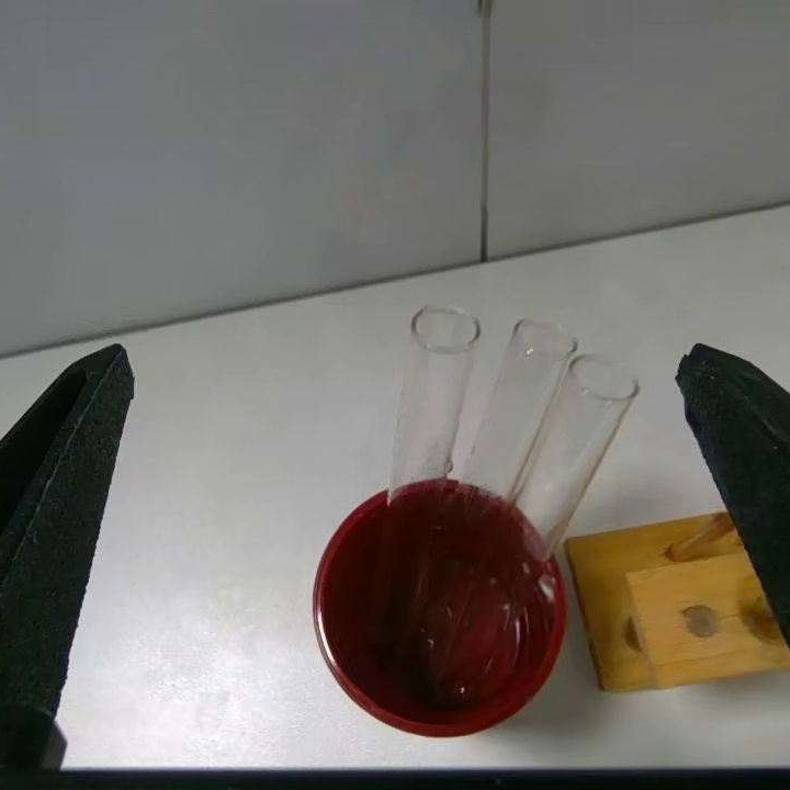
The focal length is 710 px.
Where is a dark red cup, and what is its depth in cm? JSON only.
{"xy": [438, 594], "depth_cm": 28.5}
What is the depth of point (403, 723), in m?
0.219
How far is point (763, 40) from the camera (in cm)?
27.6
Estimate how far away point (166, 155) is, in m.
0.298
